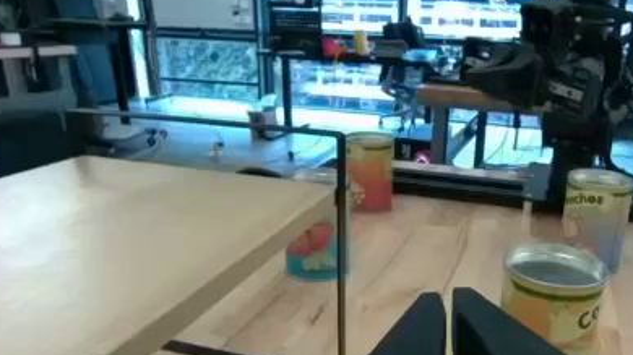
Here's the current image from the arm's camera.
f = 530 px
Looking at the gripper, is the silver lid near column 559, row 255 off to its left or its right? Confirmed: right.
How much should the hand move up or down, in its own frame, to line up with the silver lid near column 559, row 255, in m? Go 0.090 m down.
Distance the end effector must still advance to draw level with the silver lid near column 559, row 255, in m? About 0.236 m along the axis.
